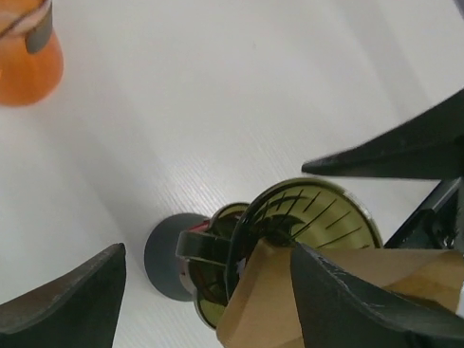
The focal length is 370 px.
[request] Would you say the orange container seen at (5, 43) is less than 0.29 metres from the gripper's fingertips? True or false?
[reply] true
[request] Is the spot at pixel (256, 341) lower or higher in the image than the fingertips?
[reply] lower
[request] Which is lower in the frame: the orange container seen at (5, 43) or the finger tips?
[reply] the finger tips
